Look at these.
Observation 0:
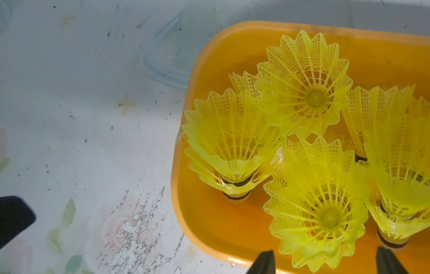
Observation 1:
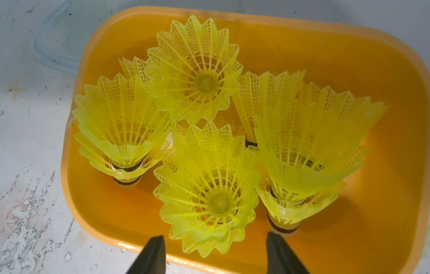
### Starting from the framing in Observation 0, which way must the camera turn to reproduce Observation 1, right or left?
right

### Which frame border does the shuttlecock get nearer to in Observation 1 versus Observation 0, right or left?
left

